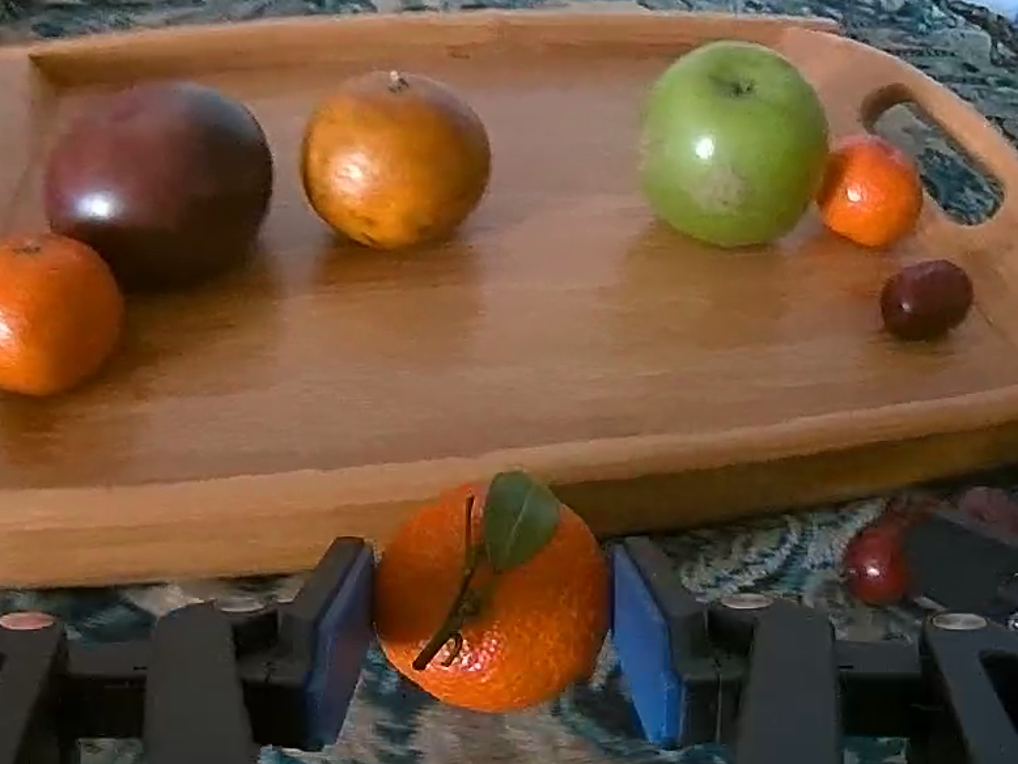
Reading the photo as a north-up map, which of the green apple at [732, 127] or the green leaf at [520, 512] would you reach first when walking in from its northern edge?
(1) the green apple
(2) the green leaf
(1)
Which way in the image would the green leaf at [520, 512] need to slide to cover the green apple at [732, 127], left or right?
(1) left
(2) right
(2)
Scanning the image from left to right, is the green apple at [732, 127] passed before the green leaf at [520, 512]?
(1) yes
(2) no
(2)
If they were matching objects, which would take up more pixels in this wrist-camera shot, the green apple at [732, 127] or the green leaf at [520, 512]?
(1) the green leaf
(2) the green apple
(1)
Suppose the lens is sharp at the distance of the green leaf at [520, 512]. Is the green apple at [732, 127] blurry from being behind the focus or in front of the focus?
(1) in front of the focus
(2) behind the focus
(2)
